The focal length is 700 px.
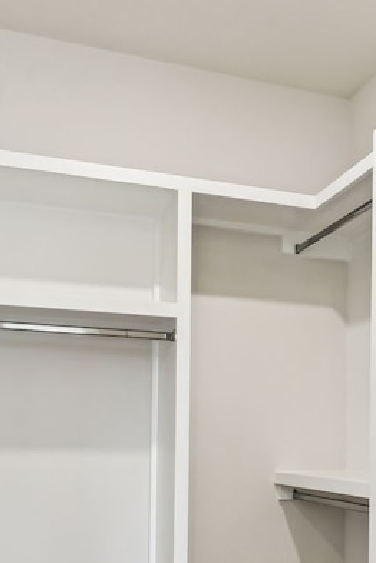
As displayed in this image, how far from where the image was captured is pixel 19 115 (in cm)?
293

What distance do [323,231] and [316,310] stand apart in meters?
0.40

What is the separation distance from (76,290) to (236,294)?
0.67 m

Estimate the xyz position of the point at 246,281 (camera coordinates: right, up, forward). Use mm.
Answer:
(253, -12, 3061)

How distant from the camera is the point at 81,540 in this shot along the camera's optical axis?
2641 millimetres

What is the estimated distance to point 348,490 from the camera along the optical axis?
222 cm

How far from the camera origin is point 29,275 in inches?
110

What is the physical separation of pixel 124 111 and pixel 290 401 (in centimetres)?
138

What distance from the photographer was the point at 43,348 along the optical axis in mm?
2755

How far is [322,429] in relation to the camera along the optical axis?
302cm

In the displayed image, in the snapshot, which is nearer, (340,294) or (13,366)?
(13,366)

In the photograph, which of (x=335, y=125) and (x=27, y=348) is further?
(x=335, y=125)

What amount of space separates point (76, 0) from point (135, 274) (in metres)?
0.97

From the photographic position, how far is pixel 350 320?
3142 mm

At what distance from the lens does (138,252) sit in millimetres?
2923

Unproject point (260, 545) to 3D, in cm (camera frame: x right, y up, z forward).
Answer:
(31, -113, 284)

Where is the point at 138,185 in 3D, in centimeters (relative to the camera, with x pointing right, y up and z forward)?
(-17, 32, 260)

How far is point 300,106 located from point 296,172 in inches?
11.6

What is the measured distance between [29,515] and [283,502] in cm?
107

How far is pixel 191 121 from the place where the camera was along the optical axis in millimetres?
3133
